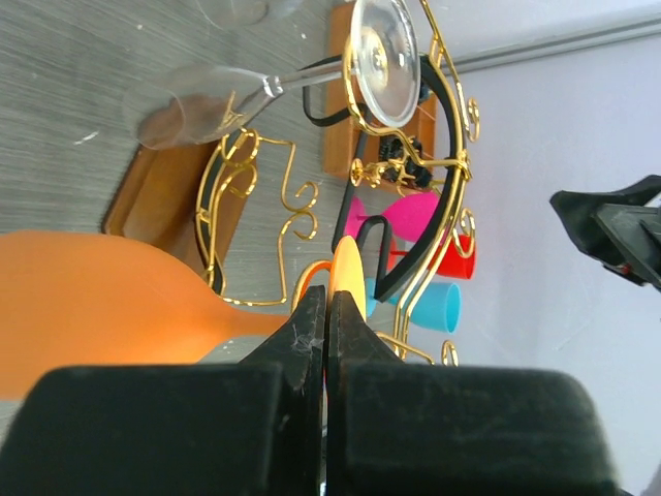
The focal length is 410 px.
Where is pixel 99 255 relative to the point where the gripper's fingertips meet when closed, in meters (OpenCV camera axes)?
(-0.095, -0.014, 0.019)

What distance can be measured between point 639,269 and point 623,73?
595 mm

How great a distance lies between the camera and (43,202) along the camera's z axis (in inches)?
12.68

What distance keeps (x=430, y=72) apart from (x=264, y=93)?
0.141 metres

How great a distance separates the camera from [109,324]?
6.18 inches

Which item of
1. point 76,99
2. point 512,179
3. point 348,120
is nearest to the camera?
point 76,99

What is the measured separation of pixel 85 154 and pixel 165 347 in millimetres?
265

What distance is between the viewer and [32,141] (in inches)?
12.37

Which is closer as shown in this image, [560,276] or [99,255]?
[99,255]

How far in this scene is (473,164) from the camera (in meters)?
0.882

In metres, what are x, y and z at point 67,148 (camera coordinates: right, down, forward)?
(-0.220, -0.085, 0.335)

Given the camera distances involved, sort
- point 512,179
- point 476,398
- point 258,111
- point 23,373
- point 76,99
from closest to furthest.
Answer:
point 476,398 → point 23,373 → point 258,111 → point 76,99 → point 512,179

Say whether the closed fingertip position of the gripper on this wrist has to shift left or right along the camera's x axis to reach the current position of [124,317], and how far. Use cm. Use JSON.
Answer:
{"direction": "left", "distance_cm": 7.9}

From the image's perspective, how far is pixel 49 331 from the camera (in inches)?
6.12

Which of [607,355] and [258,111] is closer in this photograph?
[258,111]

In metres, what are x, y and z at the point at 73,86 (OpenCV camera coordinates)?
(-0.216, -0.138, 0.336)

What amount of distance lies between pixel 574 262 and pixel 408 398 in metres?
0.870

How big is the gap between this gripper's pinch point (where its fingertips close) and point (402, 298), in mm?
120

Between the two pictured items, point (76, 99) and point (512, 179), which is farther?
point (512, 179)

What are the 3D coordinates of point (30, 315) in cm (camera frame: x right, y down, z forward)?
(-11.8, 2.6, 15.7)

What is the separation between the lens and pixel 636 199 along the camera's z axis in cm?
38.2

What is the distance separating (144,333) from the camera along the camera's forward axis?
159 mm

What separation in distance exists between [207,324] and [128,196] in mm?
255

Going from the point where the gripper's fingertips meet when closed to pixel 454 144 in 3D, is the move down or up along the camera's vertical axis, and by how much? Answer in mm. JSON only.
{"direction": "up", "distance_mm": 91}

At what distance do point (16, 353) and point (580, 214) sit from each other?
17.09 inches

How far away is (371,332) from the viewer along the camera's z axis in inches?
4.01

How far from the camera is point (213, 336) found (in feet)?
0.550
